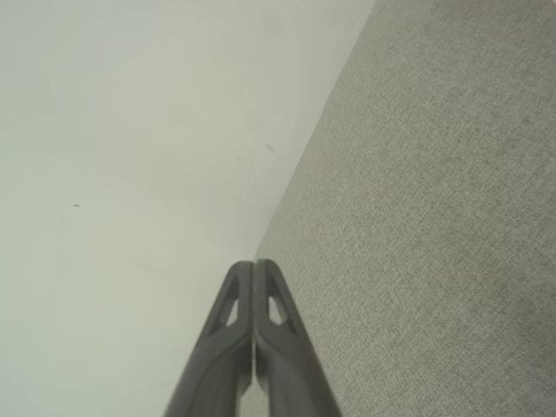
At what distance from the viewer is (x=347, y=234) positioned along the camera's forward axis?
32.4cm

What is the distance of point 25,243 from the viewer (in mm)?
540

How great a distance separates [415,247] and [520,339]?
0.084 metres

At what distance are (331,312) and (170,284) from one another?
37.6 centimetres

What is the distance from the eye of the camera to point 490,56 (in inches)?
9.36

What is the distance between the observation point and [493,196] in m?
0.195

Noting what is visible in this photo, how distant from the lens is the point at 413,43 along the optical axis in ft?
1.118

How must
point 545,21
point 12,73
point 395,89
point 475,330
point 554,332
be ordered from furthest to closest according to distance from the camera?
point 12,73, point 395,89, point 545,21, point 475,330, point 554,332

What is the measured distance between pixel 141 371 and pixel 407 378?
23.25 inches

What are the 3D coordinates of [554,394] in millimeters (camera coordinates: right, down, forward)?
(99, 66, 138)

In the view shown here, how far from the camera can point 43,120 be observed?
1.596 feet

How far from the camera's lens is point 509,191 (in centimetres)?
18.7

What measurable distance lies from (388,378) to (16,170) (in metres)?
0.499

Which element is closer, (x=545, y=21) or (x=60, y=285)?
(x=545, y=21)

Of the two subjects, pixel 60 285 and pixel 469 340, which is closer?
pixel 469 340

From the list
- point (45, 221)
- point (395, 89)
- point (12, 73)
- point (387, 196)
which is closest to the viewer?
point (387, 196)

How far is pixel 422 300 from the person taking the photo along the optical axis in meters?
0.211

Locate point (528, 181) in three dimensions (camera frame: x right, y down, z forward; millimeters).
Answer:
(108, -11, 179)

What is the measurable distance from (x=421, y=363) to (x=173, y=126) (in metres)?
0.425

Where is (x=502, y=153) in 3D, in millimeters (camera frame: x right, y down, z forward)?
(107, -26, 199)

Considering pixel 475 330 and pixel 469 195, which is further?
pixel 469 195

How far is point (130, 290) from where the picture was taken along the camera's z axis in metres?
0.602

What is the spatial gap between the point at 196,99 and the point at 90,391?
0.519 metres
